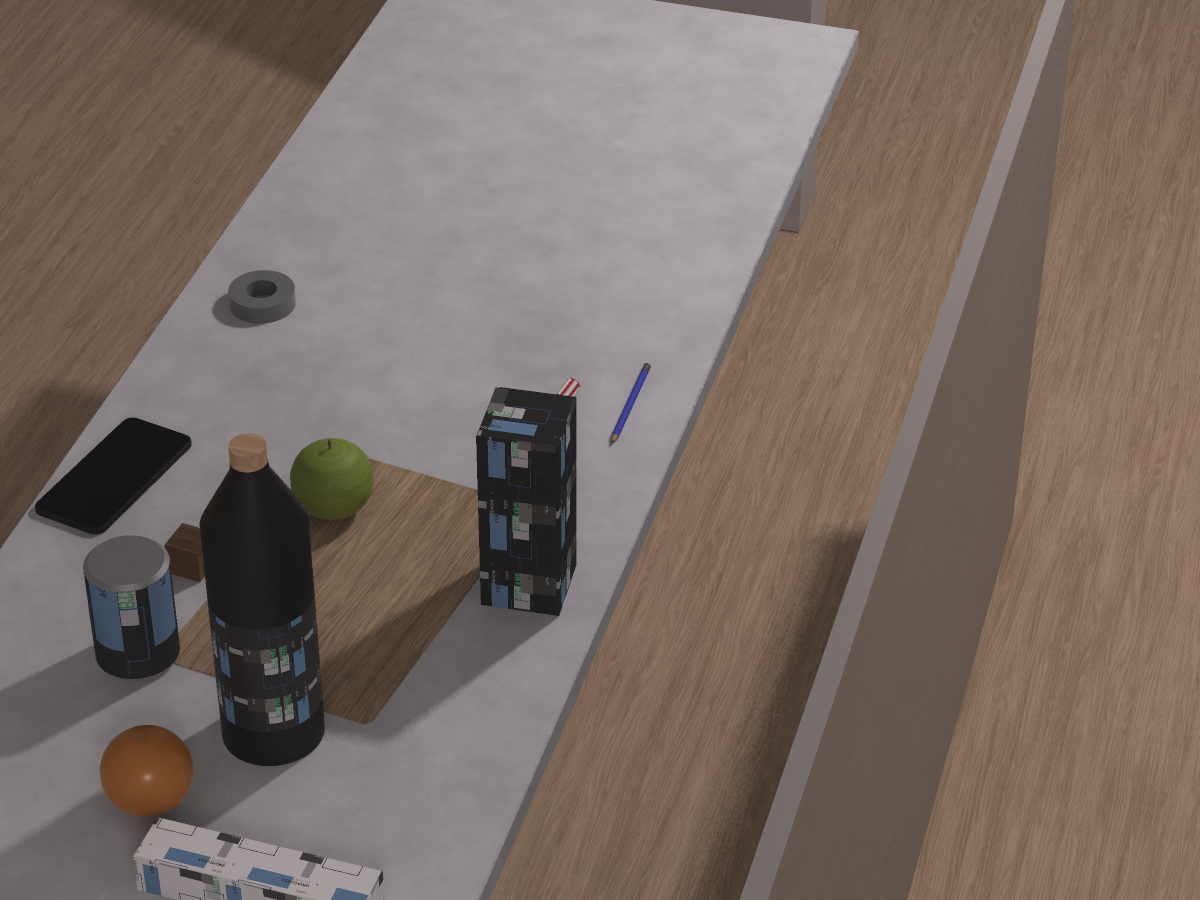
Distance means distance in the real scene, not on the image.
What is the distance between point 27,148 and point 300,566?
2.353m

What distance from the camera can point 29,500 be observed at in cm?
382.0

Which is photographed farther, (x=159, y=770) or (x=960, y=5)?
(x=960, y=5)

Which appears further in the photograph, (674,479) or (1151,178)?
(1151,178)

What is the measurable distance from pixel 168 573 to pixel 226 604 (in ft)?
0.532

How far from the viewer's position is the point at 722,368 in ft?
13.313

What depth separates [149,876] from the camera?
2.301 meters

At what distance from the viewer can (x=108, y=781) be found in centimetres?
234.8

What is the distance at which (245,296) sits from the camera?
2936 mm

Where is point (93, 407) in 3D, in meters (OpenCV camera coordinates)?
(-0.702, -0.059, 3.981)

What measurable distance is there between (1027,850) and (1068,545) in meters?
0.561

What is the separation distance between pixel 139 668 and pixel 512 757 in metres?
0.339

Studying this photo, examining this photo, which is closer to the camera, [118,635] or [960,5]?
[118,635]

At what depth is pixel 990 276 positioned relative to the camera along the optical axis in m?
2.919

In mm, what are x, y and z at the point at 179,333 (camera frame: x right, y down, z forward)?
(-427, -118, 2918)

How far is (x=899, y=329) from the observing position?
13.561 feet

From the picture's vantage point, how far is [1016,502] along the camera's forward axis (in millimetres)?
3825

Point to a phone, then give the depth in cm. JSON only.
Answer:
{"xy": [113, 475], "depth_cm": 272.3}

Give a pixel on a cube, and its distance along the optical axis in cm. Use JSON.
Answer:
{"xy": [186, 553], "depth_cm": 259.9}
